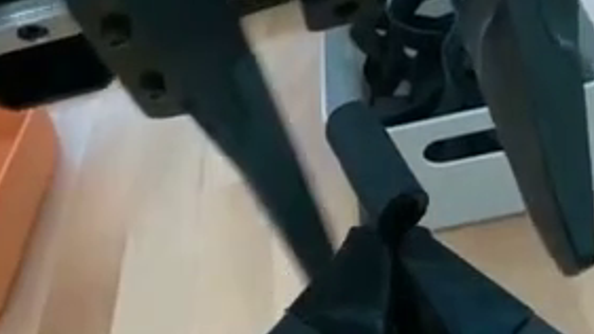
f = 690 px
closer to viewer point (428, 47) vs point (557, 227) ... point (557, 227)
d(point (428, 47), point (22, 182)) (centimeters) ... 26.7
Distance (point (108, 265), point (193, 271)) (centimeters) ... 6.0
